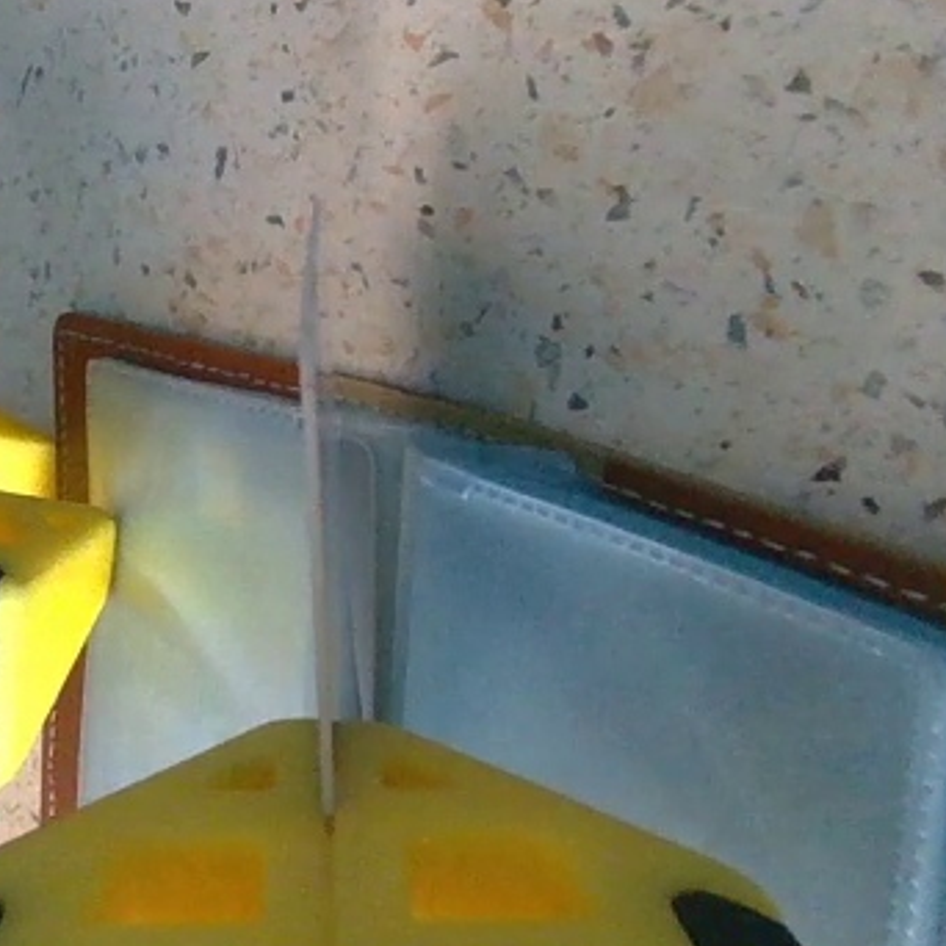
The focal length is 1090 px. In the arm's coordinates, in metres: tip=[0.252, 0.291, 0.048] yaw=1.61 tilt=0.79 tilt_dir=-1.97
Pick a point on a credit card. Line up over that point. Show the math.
Credit card: pixel (313, 477)
Spot straight below the gripper: (517, 669)
Offset right in the image ≈ -0.027 m
Offset up in the image ≈ 0.017 m
Image right, in the arm's axes = (cos(yaw), sin(yaw)) = (cos(1.61), sin(1.61)) = (-0.039, 0.999)
Image up, in the arm's axes = (-sin(yaw), cos(yaw)) = (-0.999, -0.039)
Move = offset right × image right + offset up × image up = -0.027 × (-0.039, 0.999) + 0.017 × (-0.999, -0.039) = (-0.016, -0.028) m
Goal = tip + move = (0.252, 0.291) + (-0.016, -0.028) = (0.236, 0.263) m
Length of the move = √((-0.016)² + (-0.028)²) = 0.032 m
Lined up before moving (within 0.02 m)? 0.032 ≥ 0.02, so no
